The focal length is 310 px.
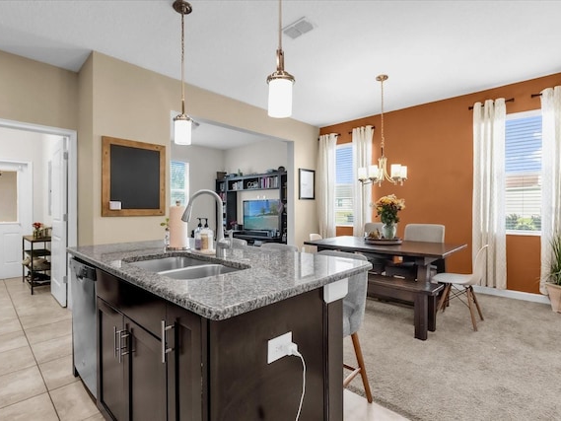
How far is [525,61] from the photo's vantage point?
142 inches

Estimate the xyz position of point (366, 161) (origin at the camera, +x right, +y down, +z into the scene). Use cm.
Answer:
(148, -85, 542)

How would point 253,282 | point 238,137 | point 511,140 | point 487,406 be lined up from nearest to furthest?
point 253,282 < point 487,406 < point 511,140 < point 238,137

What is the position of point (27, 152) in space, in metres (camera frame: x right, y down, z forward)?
(-4.51, -1.03, 5.37)

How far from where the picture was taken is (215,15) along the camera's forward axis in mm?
2619

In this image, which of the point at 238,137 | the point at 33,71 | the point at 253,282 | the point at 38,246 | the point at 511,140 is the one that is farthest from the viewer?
the point at 238,137

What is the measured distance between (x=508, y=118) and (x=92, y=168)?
513 centimetres

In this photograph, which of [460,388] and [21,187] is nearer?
[460,388]

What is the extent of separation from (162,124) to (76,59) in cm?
106

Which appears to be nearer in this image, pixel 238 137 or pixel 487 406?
pixel 487 406

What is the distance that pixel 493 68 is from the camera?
3.75 metres

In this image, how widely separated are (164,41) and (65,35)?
877 mm

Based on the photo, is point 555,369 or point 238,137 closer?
point 555,369

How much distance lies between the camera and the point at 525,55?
3.46 m

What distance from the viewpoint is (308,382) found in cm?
126

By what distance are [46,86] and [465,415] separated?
15.4 ft

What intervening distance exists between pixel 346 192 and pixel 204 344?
17.1 feet

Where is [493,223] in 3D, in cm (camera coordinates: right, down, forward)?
(283, 17, 422)

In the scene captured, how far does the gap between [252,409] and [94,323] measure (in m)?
1.22

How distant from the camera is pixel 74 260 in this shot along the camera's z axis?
204 centimetres

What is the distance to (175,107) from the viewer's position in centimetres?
383

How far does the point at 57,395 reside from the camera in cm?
197

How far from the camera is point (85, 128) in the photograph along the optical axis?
130 inches
